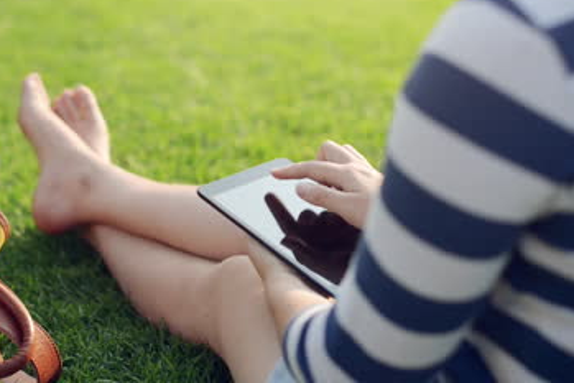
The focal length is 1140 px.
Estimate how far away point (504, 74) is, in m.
0.814
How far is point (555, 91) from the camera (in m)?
0.807
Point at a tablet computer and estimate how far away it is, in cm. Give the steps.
Pixel: (287, 222)
Endpoints: (224, 178), (346, 265)
Apparent size = √((346 - 224)² + (265 - 178)²) = 150 px
True size ≈ 16.0 cm
Distance from the camera = focal length × true size / apparent size = 1140 × 16.0 / 150 = 121.6 cm
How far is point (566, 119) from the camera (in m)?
0.809
